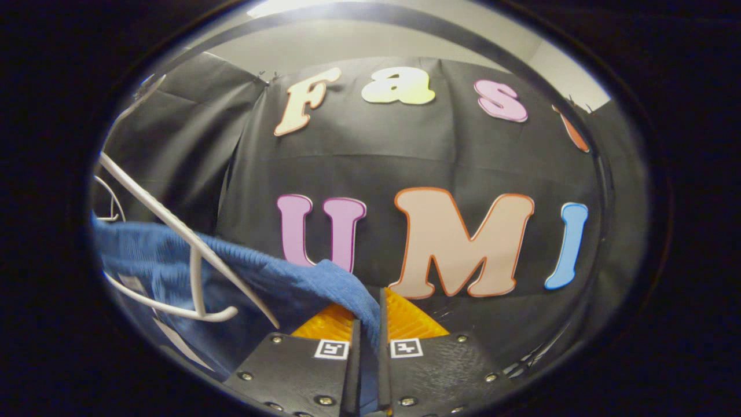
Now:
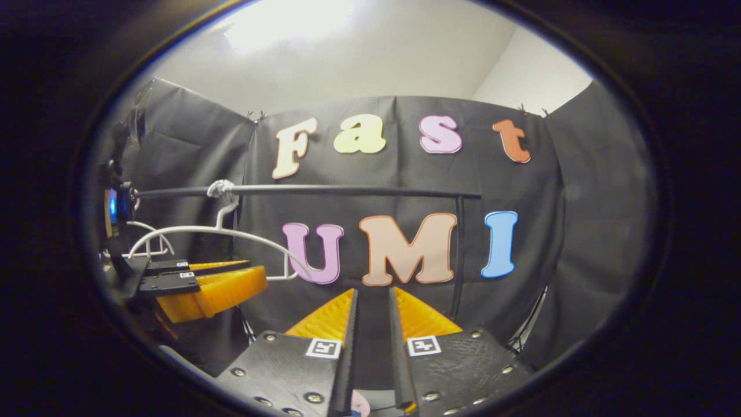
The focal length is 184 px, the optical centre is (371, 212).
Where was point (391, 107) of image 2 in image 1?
[436, 65]
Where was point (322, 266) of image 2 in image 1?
[326, 262]
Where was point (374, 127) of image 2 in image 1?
[418, 79]
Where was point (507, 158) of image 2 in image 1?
[572, 142]
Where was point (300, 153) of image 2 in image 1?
[314, 103]
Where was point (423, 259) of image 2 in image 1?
[484, 262]
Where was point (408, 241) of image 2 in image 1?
[470, 232]
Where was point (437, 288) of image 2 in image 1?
[488, 303]
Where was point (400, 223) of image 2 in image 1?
[458, 203]
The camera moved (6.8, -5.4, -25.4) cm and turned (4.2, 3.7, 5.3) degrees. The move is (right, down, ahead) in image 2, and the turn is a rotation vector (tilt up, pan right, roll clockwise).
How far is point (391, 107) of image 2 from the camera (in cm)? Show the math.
Same point in image 1: (436, 65)
Lens distortion: too large to triangulate
Depth by eye ≈ 79.8 cm
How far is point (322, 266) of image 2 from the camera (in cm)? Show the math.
Same point in image 1: (326, 262)
Lens distortion: too large to triangulate
Depth by eye ≈ 69.0 cm
